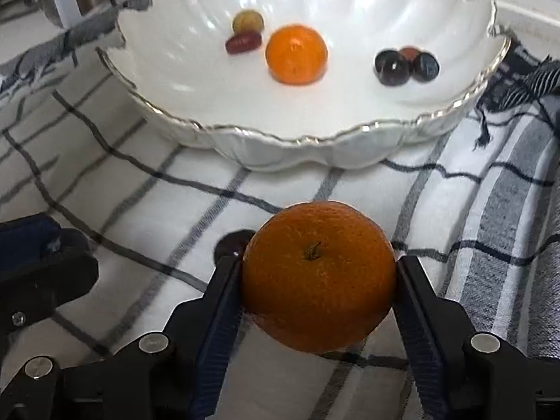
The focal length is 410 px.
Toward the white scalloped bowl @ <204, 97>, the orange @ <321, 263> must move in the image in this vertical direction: up.
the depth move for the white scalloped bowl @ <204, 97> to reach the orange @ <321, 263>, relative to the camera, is closer
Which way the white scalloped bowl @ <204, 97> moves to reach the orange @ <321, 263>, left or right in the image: right.
